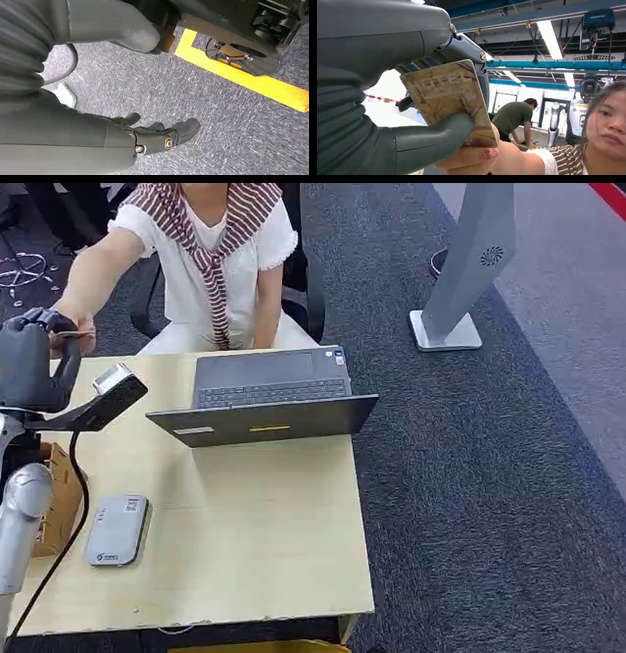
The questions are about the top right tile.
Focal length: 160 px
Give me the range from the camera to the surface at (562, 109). It's roughly 165.0 cm from the lens.
